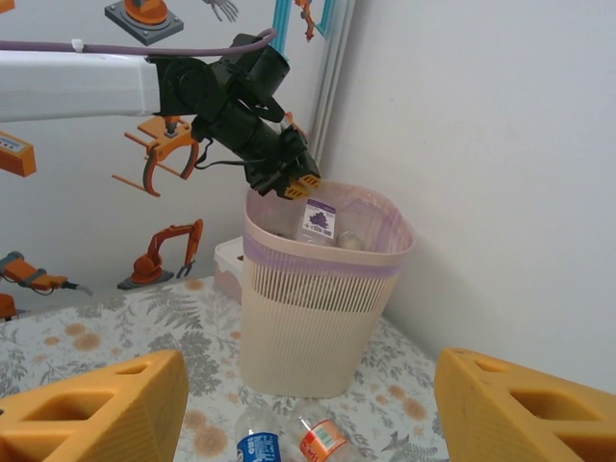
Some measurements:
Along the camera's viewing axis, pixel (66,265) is 741 mm out.
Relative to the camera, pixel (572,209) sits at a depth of 582 mm.
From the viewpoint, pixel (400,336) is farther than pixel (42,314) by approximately 136 mm.
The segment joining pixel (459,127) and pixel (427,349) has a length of 471 mm.
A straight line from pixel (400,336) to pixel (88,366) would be 589 mm long.
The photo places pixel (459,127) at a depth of 710 mm.
